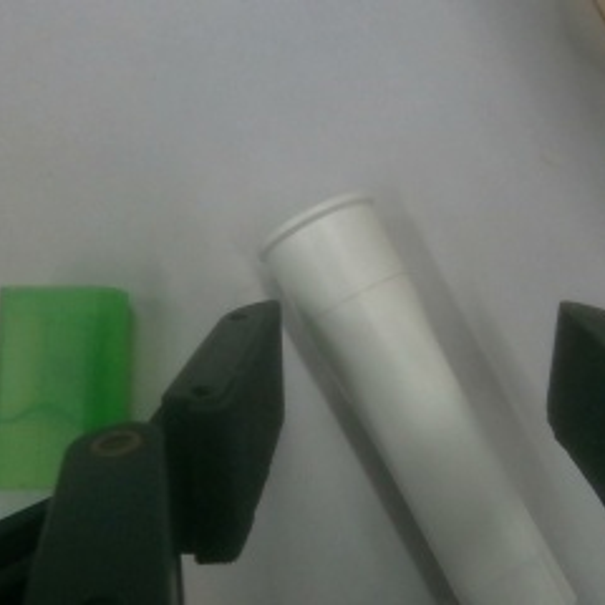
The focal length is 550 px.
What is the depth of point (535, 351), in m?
0.127
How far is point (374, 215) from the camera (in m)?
0.112
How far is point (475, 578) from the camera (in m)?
0.101
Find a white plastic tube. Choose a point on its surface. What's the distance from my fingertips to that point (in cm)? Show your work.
Where the fingertips would meet: pixel (410, 334), depth ≈ 11.2 cm
White plastic tube: pixel (328, 255), depth ≈ 10.4 cm
Ahead = object depth - fingertip depth = 10.4 - 11.2 = -0.8 cm
Right of the fingertips ≈ -1.6 cm
Down from the fingertips ≈ -1.5 cm
Total distance = sqrt(ahead^2 + right^2 + down^2) = sqrt((-0.8)^2 + (-1.6)^2 + (-1.5)^2) = 2.3 cm
